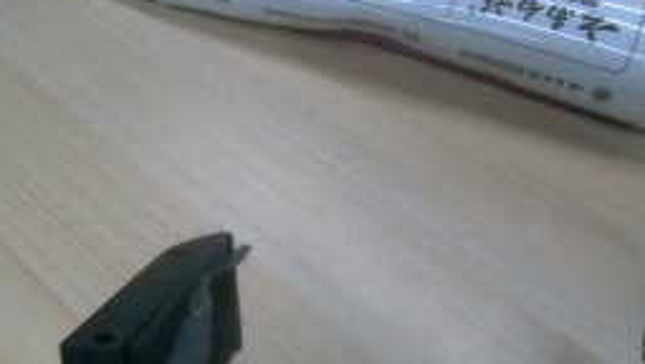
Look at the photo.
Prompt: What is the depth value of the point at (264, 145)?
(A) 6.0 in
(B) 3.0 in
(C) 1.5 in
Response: A

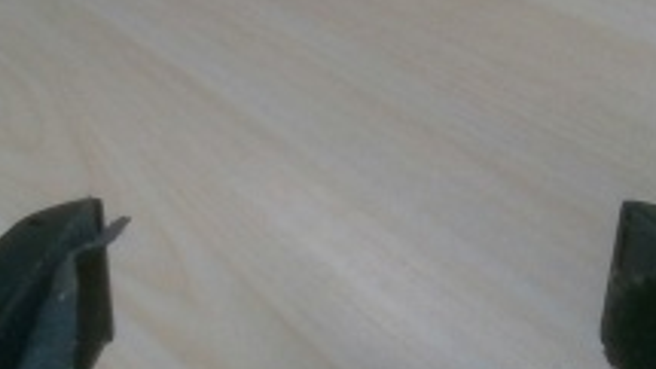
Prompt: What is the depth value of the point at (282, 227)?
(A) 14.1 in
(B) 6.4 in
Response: B

